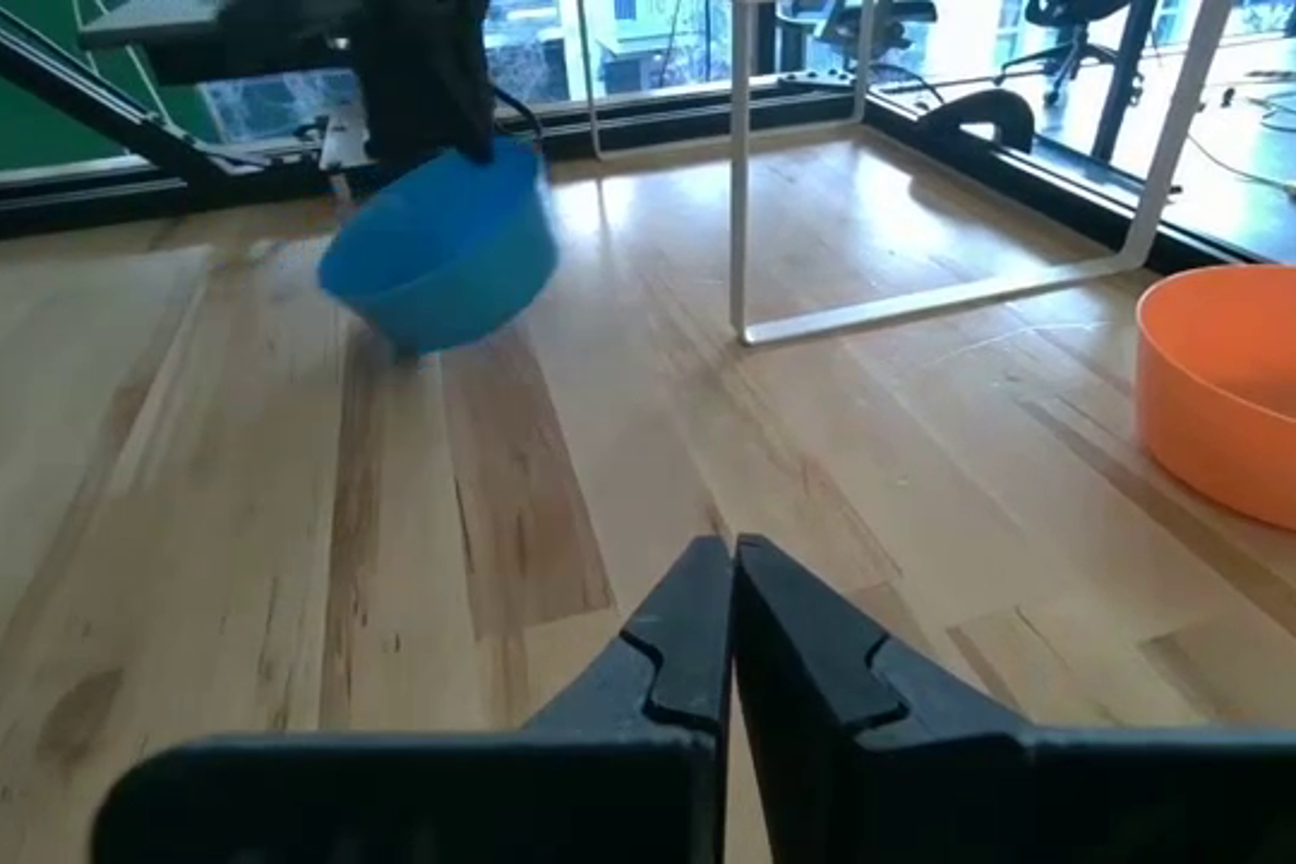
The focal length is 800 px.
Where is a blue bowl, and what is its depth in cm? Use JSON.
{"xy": [416, 248], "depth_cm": 40.7}
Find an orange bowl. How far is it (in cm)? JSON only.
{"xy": [1275, 382], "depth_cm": 30.7}
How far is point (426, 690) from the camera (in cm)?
22.2
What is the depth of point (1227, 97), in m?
3.32
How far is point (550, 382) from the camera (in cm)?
35.1
